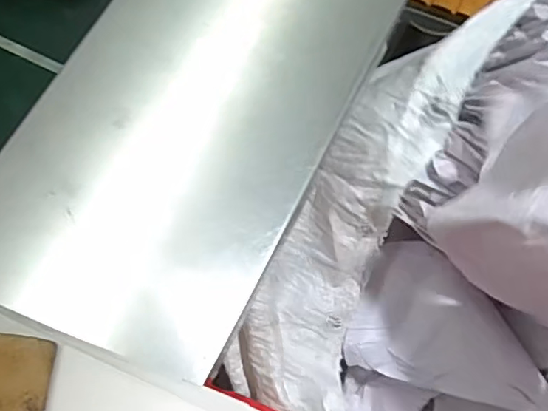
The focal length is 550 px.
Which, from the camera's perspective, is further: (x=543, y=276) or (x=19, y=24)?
(x=543, y=276)

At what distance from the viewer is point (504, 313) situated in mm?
735

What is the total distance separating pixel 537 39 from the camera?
2.184 ft

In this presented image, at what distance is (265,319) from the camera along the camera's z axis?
2.005 ft

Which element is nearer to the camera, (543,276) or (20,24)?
(20,24)

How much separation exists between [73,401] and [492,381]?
0.512m

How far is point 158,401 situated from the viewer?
0.320 m

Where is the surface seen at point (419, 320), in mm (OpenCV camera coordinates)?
(168, 138, 687)

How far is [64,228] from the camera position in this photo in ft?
3.905

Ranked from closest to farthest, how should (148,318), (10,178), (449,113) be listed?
(449,113) → (10,178) → (148,318)

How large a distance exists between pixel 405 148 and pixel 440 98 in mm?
57

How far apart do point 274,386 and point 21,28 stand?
44.6 cm

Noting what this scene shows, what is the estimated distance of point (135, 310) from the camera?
1308 mm

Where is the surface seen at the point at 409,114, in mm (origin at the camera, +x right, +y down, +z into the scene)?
(135, -91, 607)

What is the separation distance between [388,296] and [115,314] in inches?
31.25

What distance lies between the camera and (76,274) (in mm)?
1241

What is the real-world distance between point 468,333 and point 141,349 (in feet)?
2.909

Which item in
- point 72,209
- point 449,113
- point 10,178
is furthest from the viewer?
point 72,209

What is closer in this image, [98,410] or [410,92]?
[98,410]

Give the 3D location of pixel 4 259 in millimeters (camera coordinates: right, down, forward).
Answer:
(-563, 111, 1086)

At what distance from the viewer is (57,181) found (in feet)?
3.779

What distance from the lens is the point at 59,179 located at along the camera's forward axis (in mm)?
1154

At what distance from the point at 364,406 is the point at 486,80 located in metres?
0.421
